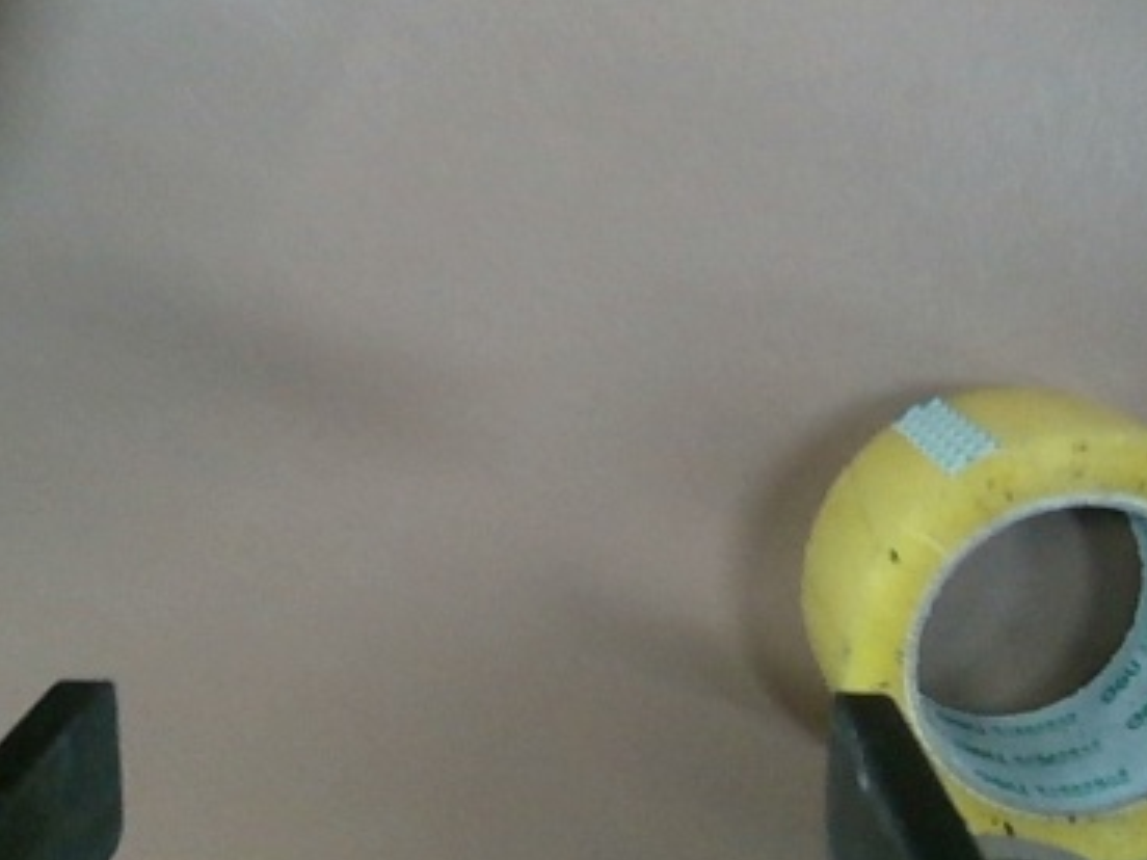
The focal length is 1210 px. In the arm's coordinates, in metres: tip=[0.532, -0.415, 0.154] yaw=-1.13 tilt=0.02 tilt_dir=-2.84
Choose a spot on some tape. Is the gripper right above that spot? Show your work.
Tape: pixel (1120, 771)
Where the gripper would land: (515, 470)
Error right in the picture ≈ 0.150 m
Error up in the picture ≈ -0.074 m
Picture right, in the arm's axes = (cos(yaw), sin(yaw)) = (cos(-1.13), sin(-1.13)) = (0.427, -0.904)
Picture up, in the arm's axes = (-sin(yaw), cos(yaw)) = (0.904, 0.427)
Move = error right * picture right + error up * picture up = 0.150 * (0.427, -0.904) + (-0.074) * (0.904, 0.427) = (-0.003, -0.167) m
Target = tip + move = (0.532, -0.415) + (-0.003, -0.167) = (0.529, -0.582) m
Length of the move = sqrt((-0.003)^2 + (-0.167)^2) = 0.167 m
Lined up (within 0.02 m)? 0.167 >= 0.02, so no
